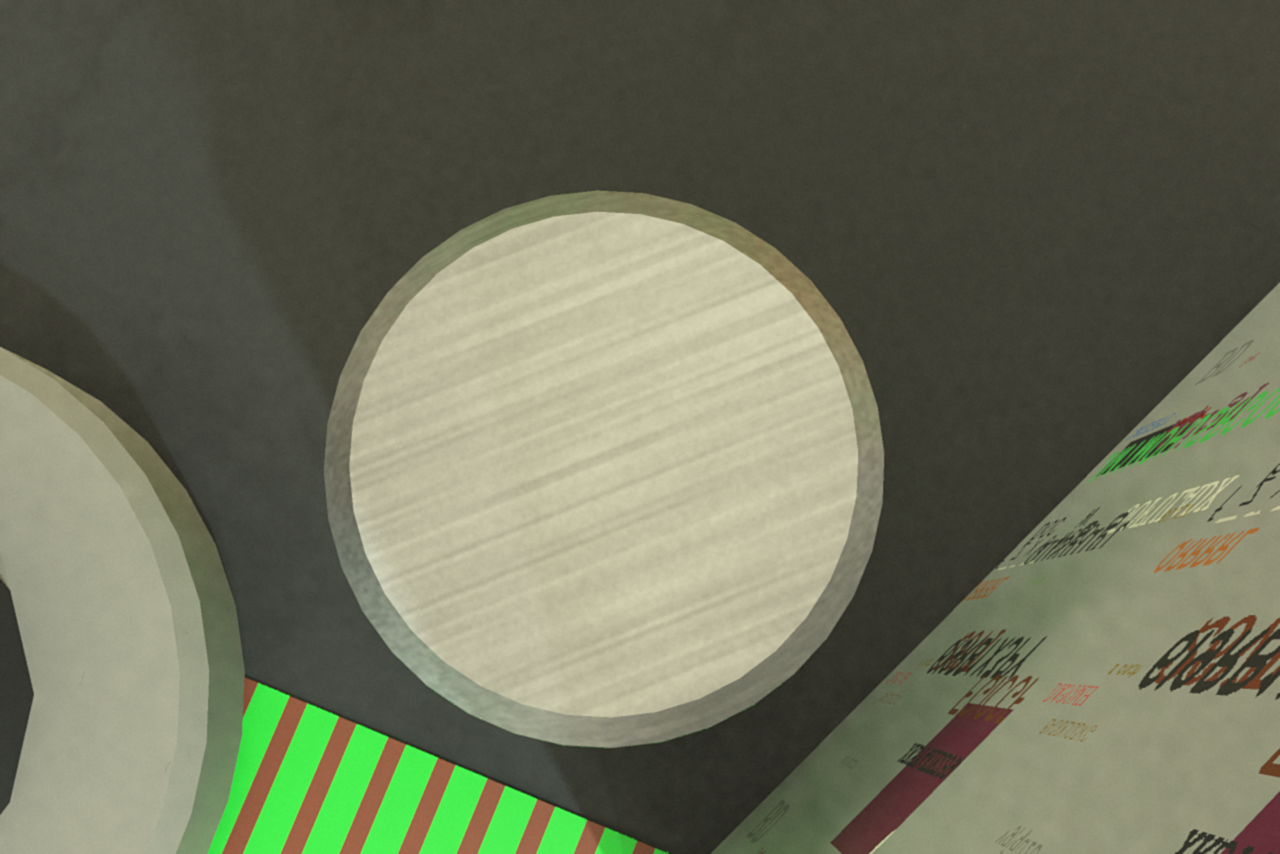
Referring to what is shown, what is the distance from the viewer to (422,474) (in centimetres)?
21.3

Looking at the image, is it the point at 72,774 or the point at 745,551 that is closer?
the point at 745,551

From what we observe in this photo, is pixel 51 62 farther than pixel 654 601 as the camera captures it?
Yes

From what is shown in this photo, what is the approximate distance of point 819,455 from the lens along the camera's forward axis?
8.44 inches

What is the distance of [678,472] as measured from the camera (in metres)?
0.214

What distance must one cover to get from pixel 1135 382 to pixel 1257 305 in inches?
1.12

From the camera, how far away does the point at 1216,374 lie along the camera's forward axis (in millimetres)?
296

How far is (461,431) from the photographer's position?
214 mm

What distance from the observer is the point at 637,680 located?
0.210m

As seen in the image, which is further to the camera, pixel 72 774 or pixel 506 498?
pixel 72 774

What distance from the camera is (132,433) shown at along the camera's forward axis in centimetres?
31.2

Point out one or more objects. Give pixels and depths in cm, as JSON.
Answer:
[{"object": "can", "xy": [604, 469], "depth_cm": 21.4}]

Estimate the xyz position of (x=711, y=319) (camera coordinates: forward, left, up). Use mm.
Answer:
(217, -9, 14)

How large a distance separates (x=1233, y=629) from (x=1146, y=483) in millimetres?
108

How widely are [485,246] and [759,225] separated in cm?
12.3

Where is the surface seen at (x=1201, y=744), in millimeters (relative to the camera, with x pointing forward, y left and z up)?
(137, -46, -26)

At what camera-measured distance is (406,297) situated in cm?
21.8

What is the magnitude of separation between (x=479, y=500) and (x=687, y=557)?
1.10 inches
